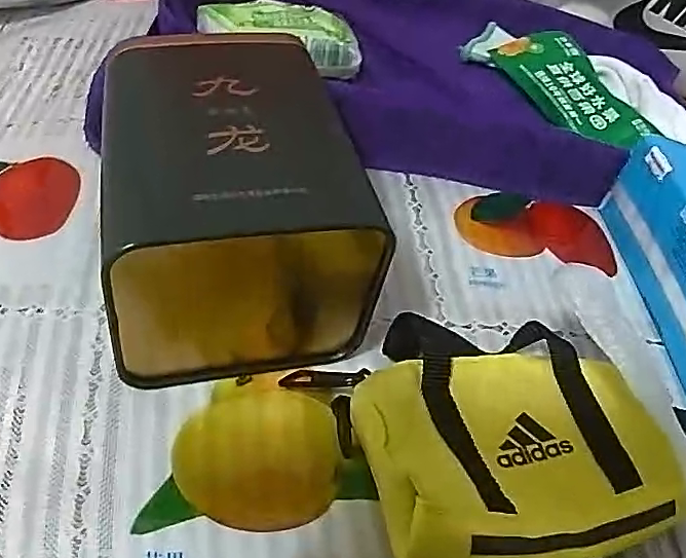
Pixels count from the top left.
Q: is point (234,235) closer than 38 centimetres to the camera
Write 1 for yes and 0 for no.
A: 1
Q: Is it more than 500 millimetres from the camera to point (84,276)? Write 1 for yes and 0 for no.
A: 0
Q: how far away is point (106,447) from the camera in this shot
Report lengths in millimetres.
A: Maybe 175 millimetres.
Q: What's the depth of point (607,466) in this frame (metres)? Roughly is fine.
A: That's 0.17 metres.
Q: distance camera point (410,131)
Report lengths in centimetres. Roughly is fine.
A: Maybe 28 centimetres.
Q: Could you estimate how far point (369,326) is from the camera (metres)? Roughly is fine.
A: Close to 0.20 metres.
